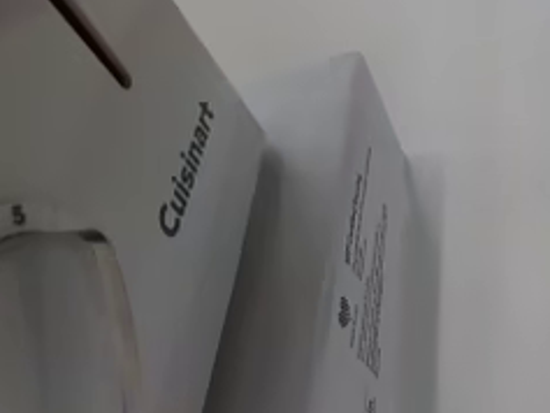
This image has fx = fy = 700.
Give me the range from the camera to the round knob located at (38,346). Around 11.6 cm.
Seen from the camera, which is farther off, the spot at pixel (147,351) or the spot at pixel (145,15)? The spot at pixel (145,15).
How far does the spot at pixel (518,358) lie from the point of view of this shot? Around 20.0 cm.
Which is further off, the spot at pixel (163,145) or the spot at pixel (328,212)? The spot at pixel (328,212).
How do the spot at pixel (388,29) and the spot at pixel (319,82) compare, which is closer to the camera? The spot at pixel (319,82).
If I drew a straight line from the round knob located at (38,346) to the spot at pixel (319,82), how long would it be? Around 13.9 cm.
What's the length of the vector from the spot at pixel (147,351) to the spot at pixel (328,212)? Around 6.9 cm.
